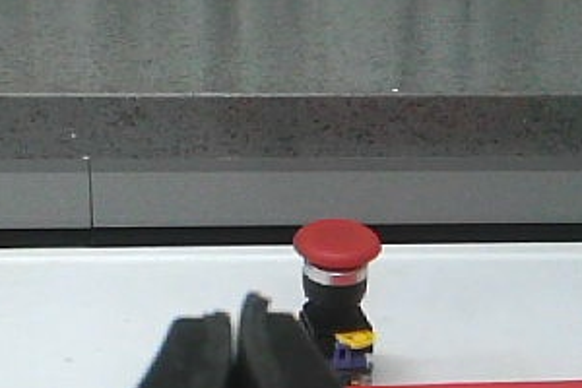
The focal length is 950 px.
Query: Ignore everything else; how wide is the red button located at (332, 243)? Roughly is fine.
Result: about 4 centimeters
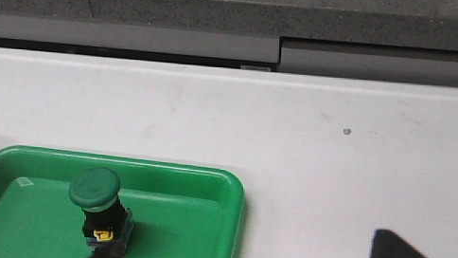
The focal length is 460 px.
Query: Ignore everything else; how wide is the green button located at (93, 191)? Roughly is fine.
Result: about 4 centimeters
